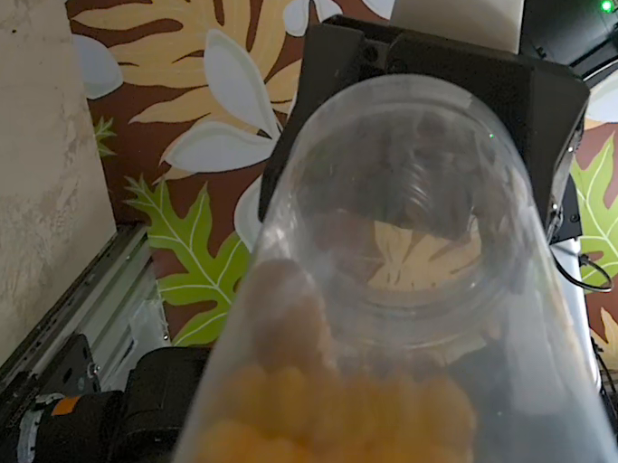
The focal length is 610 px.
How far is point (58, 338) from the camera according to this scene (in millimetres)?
578

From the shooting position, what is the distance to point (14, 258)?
0.533 meters

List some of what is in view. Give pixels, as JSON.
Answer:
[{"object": "jar", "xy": [398, 366]}]

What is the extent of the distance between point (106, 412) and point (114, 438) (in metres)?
0.023

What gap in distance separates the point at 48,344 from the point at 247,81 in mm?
330

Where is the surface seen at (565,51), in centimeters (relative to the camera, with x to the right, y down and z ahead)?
(12.0, -7.8, 26.2)

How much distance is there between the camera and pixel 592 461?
7.9 cm

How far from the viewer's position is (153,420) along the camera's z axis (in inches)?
18.93

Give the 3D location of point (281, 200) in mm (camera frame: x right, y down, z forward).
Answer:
(-4, -6, 116)

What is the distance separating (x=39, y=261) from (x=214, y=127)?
10.07 inches

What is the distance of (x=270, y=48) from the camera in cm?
70.5

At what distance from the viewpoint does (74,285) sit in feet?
2.069

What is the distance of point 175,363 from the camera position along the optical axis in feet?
1.672

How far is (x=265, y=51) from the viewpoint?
2.320 feet

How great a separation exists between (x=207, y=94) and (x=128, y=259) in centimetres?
19.8
